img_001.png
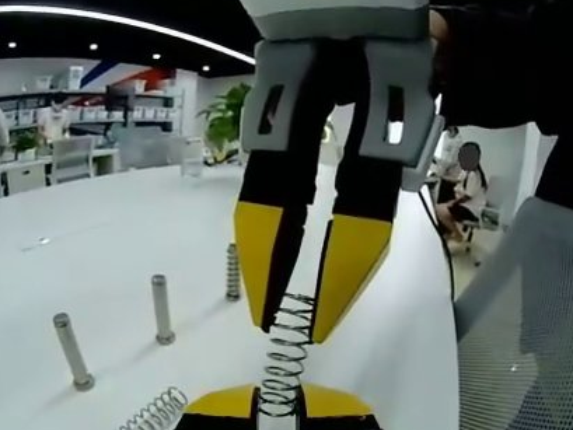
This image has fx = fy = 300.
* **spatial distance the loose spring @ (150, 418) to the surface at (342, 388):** 0.13 m.
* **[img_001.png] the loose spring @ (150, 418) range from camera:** 0.14 m.
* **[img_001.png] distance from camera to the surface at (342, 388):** 0.18 m.
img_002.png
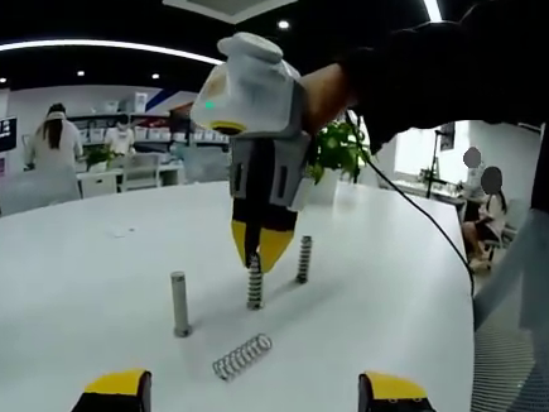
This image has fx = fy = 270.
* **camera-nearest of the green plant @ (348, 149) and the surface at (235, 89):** The surface at (235, 89).
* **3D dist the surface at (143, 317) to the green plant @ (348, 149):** 0.84 m.
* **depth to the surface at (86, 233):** 0.47 m.
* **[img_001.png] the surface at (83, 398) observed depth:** 0.13 m.
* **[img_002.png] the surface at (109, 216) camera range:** 0.60 m.
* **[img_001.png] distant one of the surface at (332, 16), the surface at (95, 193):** The surface at (95, 193).
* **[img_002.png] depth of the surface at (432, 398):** 0.14 m.
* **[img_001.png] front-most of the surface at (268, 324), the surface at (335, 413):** The surface at (335, 413).
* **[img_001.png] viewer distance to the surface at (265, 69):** 0.13 m.
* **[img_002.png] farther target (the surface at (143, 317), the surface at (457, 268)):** The surface at (457, 268).
